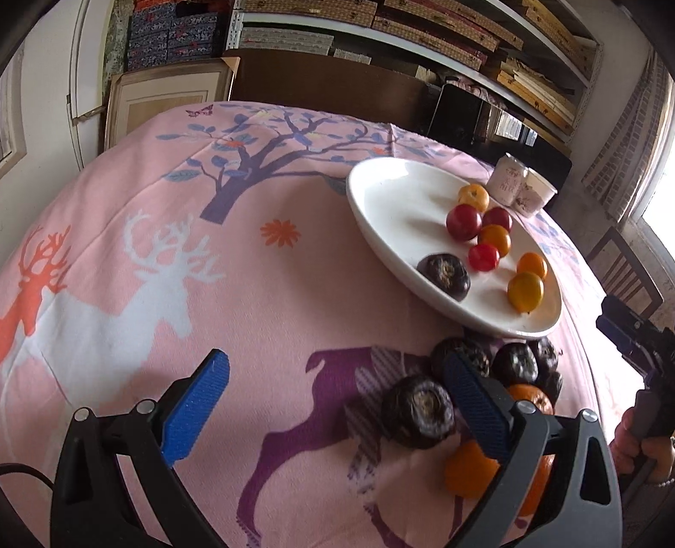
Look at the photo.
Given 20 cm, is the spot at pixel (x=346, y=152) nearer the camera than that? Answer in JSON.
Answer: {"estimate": false}
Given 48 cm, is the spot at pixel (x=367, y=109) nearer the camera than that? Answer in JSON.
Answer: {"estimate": false}
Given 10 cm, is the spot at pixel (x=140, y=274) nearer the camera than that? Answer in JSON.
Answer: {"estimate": false}
